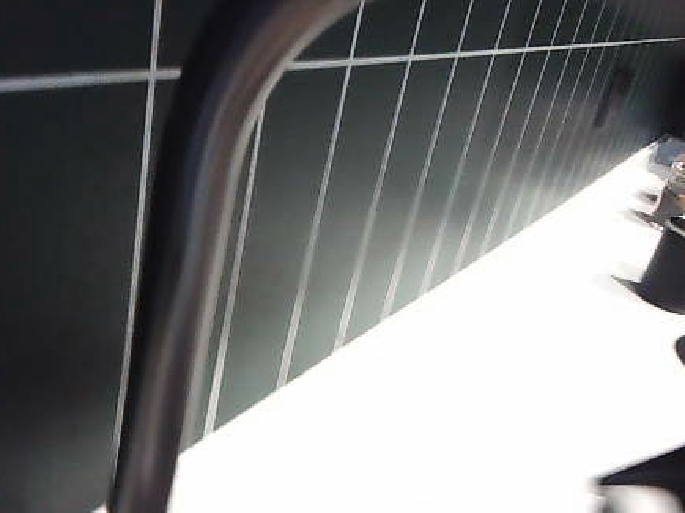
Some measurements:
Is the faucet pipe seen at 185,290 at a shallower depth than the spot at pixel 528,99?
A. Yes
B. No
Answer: A. Yes
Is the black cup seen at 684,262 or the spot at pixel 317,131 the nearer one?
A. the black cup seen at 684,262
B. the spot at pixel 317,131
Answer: B. the spot at pixel 317,131
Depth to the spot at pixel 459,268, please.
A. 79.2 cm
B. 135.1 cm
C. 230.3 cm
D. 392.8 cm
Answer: A. 79.2 cm
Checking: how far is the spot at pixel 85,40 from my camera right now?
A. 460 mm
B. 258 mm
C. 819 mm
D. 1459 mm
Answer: B. 258 mm
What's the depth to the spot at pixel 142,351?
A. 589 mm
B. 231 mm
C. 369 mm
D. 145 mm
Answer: B. 231 mm
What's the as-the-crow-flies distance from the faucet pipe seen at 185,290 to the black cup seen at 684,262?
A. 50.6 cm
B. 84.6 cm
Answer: B. 84.6 cm
